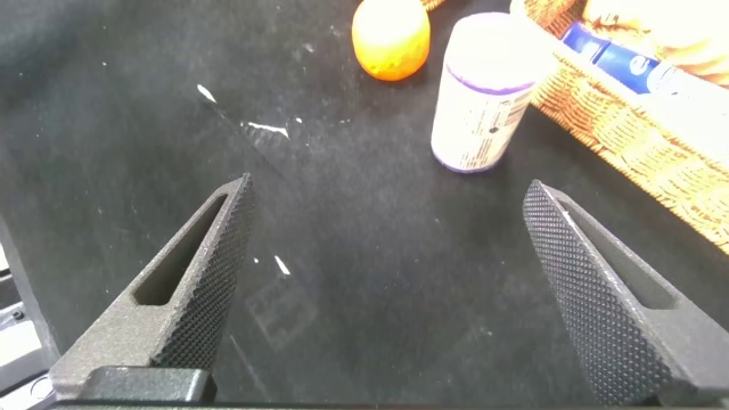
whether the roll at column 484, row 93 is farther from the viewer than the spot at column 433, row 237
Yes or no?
no
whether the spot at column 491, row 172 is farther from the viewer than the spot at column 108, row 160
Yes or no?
no
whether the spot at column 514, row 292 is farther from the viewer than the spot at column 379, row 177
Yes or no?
no
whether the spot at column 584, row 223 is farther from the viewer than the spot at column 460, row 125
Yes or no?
no
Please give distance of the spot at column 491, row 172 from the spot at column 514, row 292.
approx 0.103 metres
